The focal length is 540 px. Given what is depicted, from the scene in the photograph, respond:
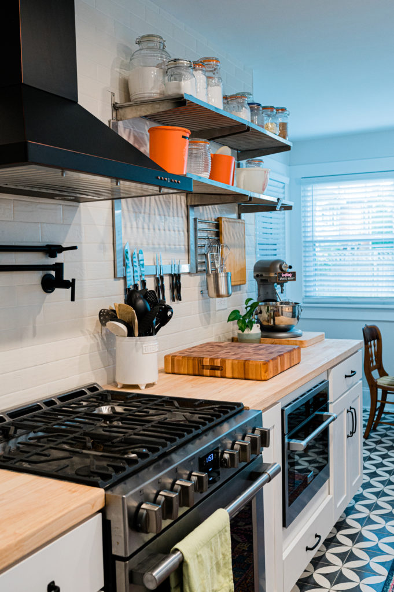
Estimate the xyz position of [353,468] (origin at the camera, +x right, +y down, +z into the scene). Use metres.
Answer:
(0.86, 0.95, 2.98)

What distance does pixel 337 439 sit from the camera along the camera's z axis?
8.80ft

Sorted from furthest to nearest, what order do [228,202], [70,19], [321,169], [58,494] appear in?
[321,169], [228,202], [70,19], [58,494]

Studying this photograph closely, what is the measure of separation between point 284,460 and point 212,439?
71cm

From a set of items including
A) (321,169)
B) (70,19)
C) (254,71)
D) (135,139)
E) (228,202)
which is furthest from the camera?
(321,169)

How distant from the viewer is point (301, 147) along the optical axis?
5.51 metres

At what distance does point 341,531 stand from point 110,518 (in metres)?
2.10

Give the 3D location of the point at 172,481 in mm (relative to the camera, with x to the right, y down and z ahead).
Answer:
(-58, 434, 1265)

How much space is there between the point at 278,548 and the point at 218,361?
0.73m

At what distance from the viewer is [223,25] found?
9.02ft

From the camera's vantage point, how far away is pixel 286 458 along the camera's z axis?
206 cm

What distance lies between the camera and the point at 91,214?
204cm

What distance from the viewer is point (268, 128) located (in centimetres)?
291

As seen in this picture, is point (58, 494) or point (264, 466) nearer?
point (58, 494)

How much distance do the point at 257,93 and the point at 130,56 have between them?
1925 millimetres

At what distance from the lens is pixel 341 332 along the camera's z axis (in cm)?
538

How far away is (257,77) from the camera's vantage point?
3.58 meters

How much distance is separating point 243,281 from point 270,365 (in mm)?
1223

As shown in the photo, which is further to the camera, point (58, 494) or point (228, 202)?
point (228, 202)

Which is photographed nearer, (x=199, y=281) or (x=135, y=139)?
(x=135, y=139)

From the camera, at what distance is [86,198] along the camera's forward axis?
1897mm

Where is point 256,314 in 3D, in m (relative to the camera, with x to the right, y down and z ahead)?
(0.34, 0.11, 3.13)

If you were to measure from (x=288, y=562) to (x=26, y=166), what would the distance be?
68.3 inches
